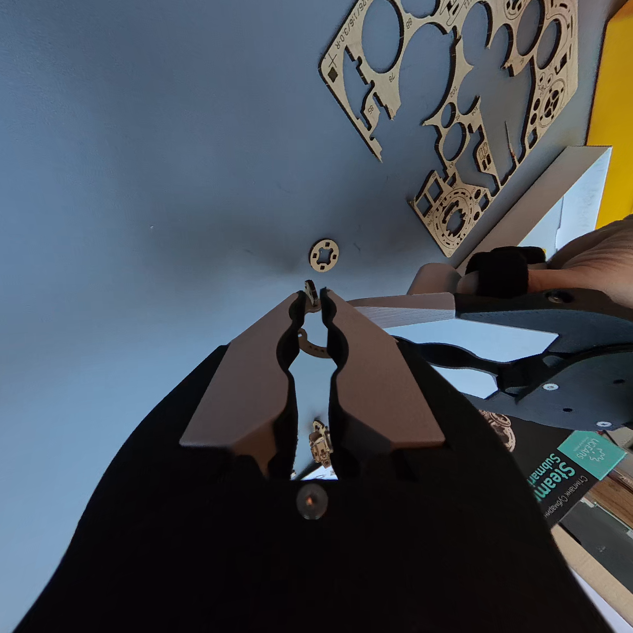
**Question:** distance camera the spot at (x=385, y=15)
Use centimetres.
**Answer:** 12.7 cm

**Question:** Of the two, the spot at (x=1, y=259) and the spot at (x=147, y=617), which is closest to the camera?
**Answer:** the spot at (x=147, y=617)

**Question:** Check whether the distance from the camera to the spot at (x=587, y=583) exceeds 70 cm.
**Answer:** no

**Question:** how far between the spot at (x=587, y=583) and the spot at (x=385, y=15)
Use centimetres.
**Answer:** 57.1 cm

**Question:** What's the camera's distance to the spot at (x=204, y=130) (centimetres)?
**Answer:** 11.5 cm

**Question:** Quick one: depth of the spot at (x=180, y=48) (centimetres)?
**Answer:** 10.0 cm

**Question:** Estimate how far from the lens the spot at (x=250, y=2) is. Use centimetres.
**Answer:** 10.3 cm

